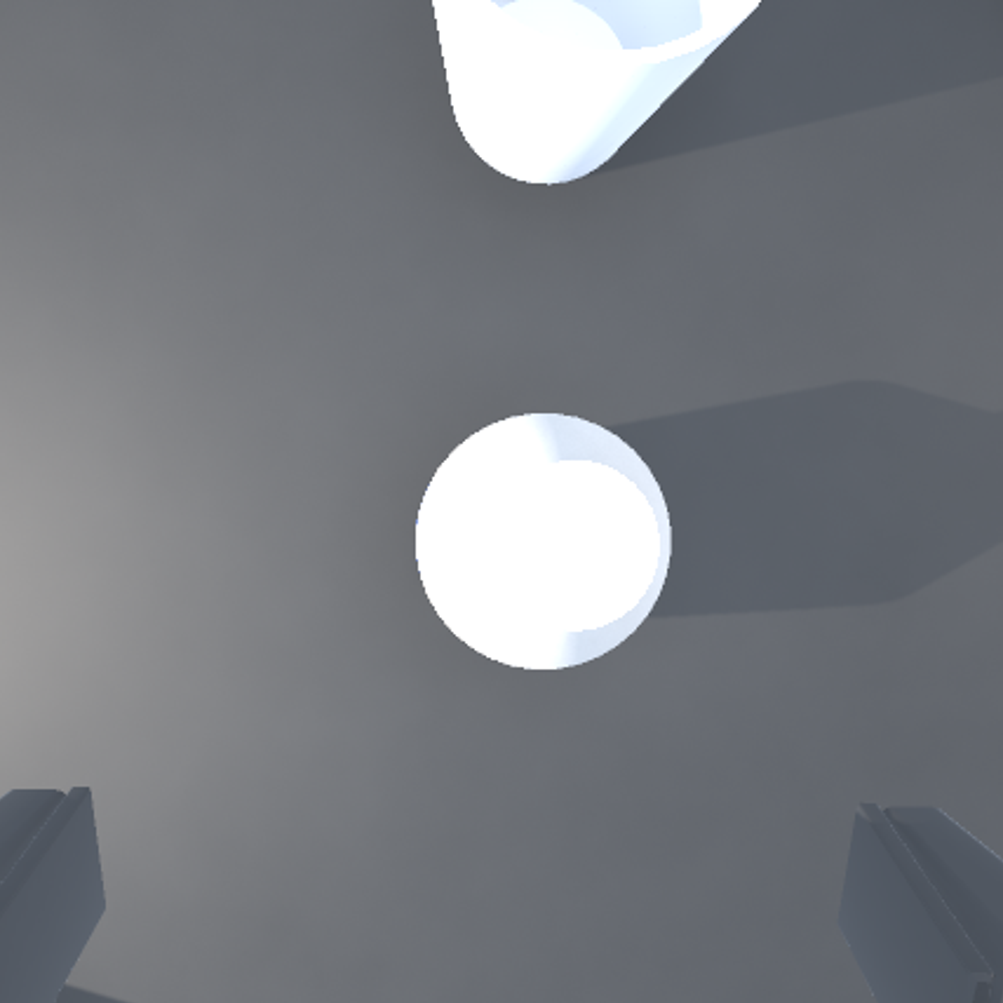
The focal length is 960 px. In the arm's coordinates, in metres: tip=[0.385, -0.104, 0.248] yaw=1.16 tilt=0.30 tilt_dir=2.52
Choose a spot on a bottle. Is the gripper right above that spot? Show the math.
Bottle: pixel (543, 541)
Spot straight below the gripper: (434, 641)
Gap right in the picture ≈ 0.016 m
Gap up in the picture ≈ 0.034 m
Picture right, in the arm's axes = (cos(yaw), sin(yaw)) = (cos(1.16), sin(1.16)) = (0.399, 0.917)
Picture up, in the arm's axes = (-sin(yaw), cos(yaw)) = (-0.917, 0.399)
Move = gap right · picture right + gap up · picture up = 0.016 · (0.399, 0.917) + 0.034 · (-0.917, 0.399) = (-0.025, 0.028) m
New position = tip + move = (0.385, -0.104) + (-0.025, 0.028) = (0.360, -0.076) m
Distance to move = √((-0.025)² + 0.028²) = 0.038 m
Lined up (within 0.02 m)? 0.038 ≥ 0.02, so no
